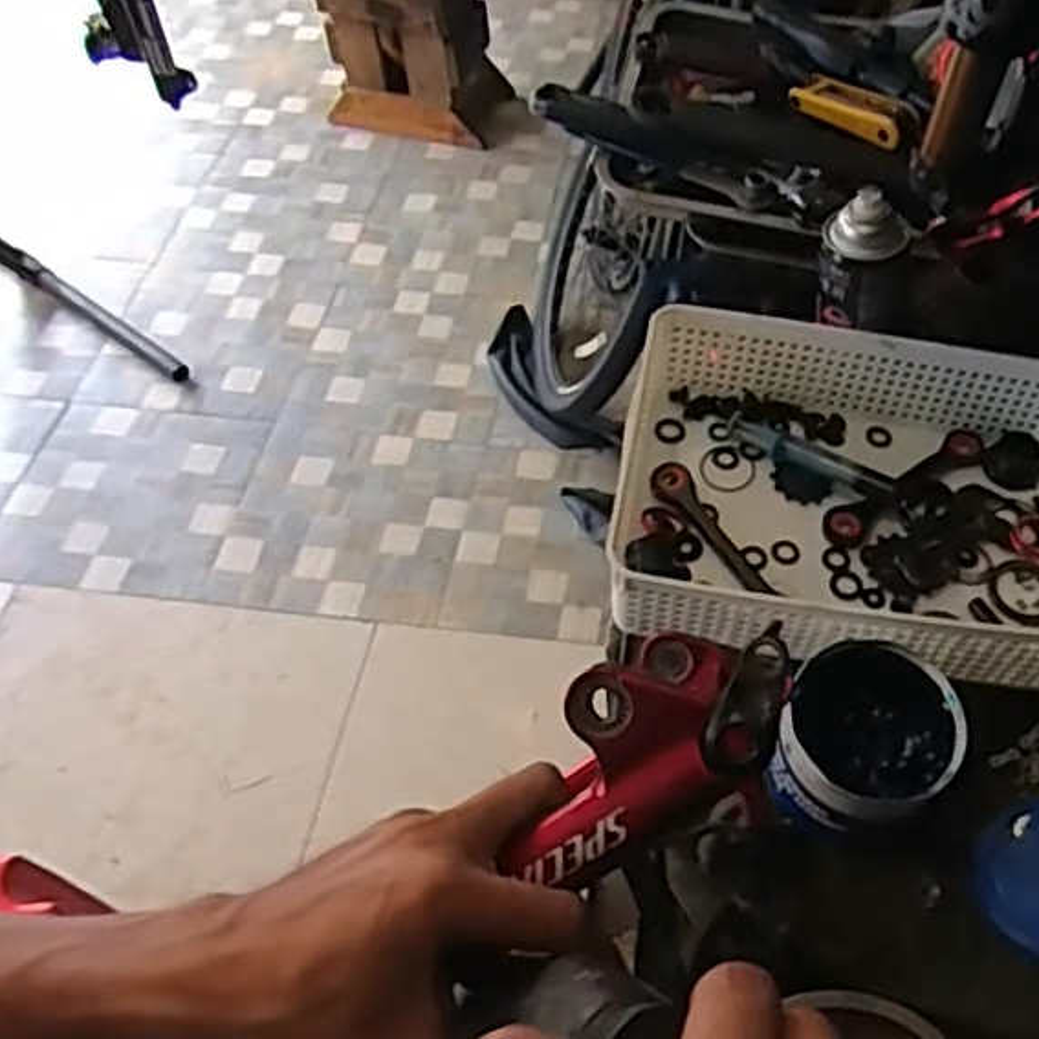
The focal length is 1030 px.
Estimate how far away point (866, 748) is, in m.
0.584
